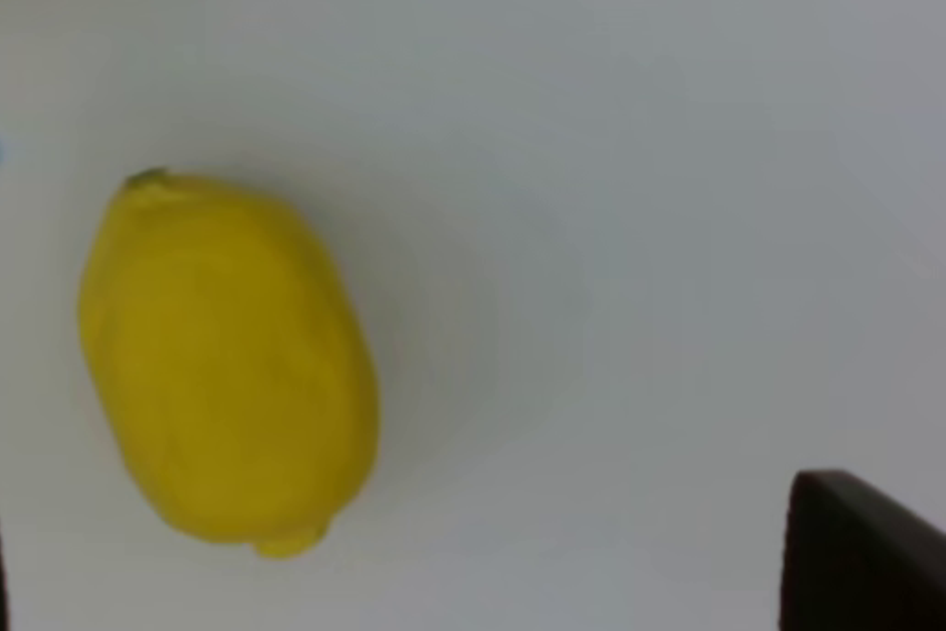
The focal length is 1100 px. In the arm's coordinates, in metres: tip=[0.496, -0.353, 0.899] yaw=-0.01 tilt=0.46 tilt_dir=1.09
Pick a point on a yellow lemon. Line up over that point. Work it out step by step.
Yellow lemon: pixel (228, 362)
Going straight down, the gripper lands at: (261, 417)
Offset right in the picture ≈ -0.007 m
Offset up in the picture ≈ 0.011 m
Picture right, in the arm's axes = (cos(yaw), sin(yaw)) = (cos(-0.01), sin(-0.01)) = (1.000, -0.010)
Picture up, in the arm's axes = (-sin(yaw), cos(yaw)) = (0.010, 1.000)
Move = offset right × picture right + offset up × picture up = -0.007 × (1.000, -0.010) + 0.011 × (0.010, 1.000) = (-0.007, 0.011) m
Goal = tip + move = (0.496, -0.353) + (-0.007, 0.011) = (0.489, -0.342) m
Distance to move = √((-0.007)² + 0.011²) = 0.013 m
Already lined up (within 0.02 m)? 0.013 < 0.02, so yes
